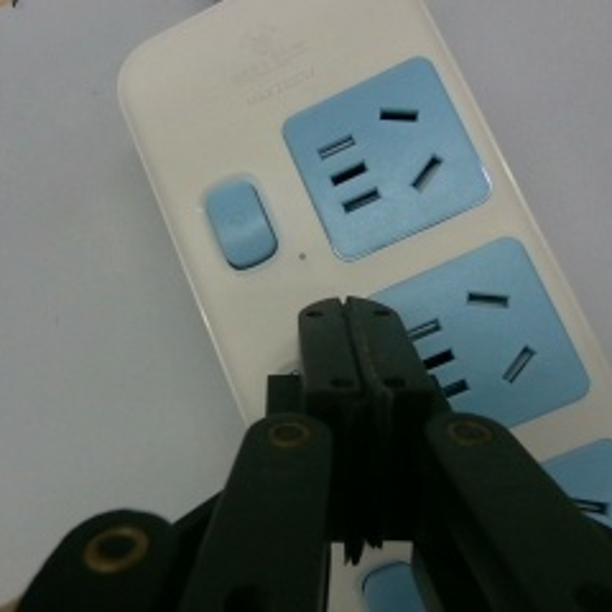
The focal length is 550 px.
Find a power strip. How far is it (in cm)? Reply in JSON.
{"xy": [332, 184], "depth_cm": 11.4}
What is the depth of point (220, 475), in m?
0.142
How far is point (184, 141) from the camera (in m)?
0.121
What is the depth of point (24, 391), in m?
0.153
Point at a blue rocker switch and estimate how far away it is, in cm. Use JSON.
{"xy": [243, 233], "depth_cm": 11.6}
